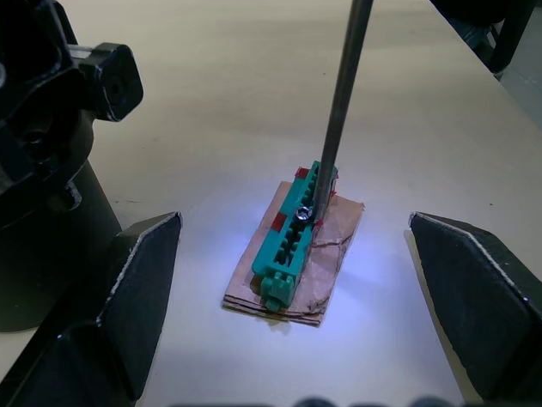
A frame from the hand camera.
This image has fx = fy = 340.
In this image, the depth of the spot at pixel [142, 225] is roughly 0.088 m.
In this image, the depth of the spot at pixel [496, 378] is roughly 0.063 m.
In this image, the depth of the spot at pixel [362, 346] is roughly 0.085 m.
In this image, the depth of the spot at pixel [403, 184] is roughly 0.125 m.
